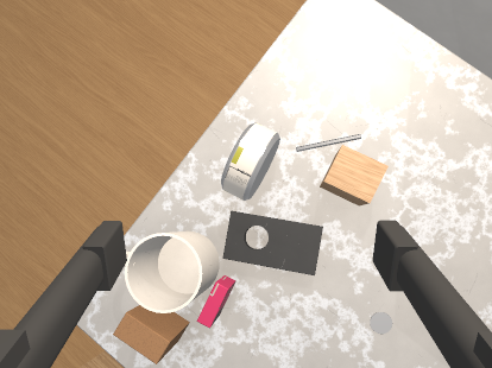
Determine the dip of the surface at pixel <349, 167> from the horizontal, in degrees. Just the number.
0

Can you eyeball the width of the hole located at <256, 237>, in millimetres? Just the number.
29

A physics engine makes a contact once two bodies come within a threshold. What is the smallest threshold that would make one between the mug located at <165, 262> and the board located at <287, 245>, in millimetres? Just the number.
8

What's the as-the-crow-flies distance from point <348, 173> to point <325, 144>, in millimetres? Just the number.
77

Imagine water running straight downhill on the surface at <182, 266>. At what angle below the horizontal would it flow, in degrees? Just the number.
0

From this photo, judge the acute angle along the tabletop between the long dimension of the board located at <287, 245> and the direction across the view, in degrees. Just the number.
10

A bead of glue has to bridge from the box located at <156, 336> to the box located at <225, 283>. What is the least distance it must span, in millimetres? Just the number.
28

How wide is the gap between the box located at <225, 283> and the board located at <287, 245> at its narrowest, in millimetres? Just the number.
21

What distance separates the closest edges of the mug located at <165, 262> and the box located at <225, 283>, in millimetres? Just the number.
8

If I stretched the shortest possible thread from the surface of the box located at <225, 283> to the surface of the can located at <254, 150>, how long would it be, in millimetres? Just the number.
94

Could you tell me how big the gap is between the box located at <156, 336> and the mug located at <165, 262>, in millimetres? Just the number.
20

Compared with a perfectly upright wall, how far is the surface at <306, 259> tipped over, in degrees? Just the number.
90

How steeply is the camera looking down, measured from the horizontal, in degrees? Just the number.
82

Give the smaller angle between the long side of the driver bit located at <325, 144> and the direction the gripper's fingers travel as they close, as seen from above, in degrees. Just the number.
11

